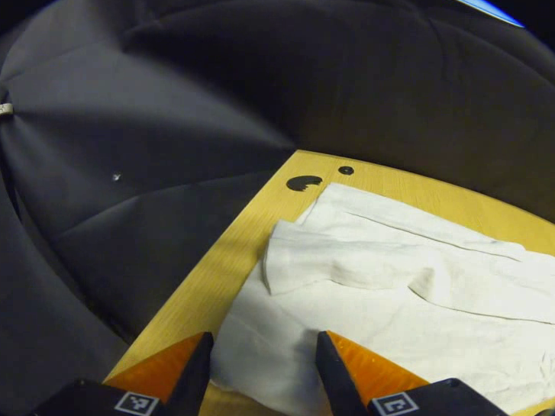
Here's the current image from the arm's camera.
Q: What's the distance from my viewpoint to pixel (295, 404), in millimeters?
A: 88
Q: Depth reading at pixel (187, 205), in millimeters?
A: 422
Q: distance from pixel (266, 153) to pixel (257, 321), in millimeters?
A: 325
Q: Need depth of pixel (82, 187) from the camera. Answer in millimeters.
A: 323
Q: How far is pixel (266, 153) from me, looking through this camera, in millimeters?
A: 405
